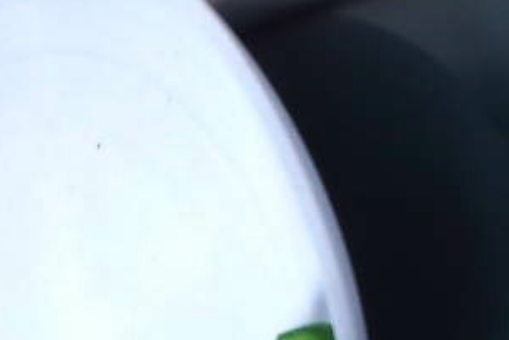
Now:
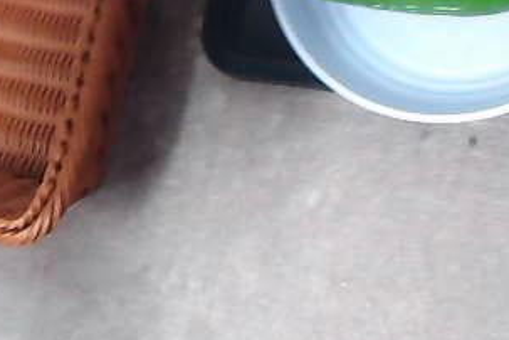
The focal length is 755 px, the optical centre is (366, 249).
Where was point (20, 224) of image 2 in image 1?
out of view
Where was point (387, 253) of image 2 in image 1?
out of view
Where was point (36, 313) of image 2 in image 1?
out of view
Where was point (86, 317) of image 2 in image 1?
out of view
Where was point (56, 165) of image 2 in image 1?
out of view
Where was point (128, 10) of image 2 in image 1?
out of view
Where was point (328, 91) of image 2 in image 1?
out of view
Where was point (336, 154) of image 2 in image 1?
out of view
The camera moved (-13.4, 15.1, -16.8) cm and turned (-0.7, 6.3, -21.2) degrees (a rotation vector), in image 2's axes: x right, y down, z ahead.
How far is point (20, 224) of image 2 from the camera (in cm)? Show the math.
Same point in image 1: out of view, so can't triangulate
Depth ≈ 37.7 cm
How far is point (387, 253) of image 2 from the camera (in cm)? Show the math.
Same point in image 1: out of view, so can't triangulate
Depth ≈ 37.3 cm
